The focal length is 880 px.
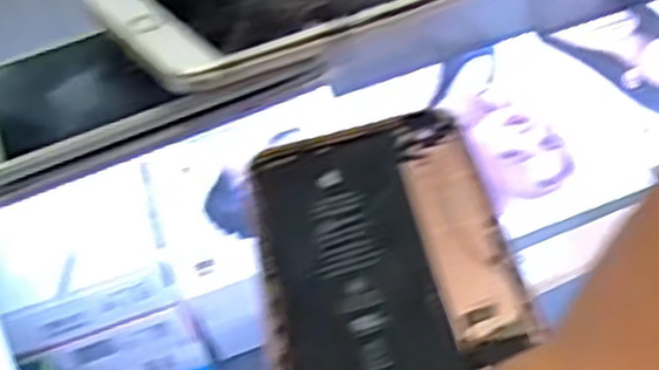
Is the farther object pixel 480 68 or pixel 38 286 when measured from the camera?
pixel 480 68

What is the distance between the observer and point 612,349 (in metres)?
0.158

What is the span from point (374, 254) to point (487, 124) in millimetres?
401

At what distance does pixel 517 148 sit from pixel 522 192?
0.047 metres

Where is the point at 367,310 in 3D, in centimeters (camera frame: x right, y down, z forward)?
(1.1, 3.5, 24.7)

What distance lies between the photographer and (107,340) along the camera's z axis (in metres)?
0.532

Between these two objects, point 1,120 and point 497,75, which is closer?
point 1,120

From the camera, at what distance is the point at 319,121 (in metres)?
0.672

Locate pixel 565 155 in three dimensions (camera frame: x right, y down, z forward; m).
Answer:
(0.165, -0.022, 0.600)

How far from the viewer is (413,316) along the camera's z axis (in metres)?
0.241

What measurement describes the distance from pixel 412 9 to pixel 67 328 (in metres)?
0.281

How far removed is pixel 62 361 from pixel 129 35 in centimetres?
25.6

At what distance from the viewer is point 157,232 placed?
0.575 meters

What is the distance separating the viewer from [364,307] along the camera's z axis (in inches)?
9.74

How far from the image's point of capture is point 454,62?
0.714 m

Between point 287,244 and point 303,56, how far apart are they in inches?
3.41

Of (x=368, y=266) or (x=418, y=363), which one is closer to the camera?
(x=418, y=363)

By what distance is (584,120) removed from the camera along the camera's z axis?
0.625 meters

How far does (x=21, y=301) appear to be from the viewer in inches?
19.63

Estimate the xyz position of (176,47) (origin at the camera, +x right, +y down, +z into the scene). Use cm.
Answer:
(-5.0, -4.6, 31.5)

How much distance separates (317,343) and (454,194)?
2.80 inches

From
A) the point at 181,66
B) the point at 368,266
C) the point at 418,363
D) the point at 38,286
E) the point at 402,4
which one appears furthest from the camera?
the point at 38,286

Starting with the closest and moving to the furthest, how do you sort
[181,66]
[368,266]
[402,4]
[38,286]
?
1. [368,266]
2. [181,66]
3. [402,4]
4. [38,286]
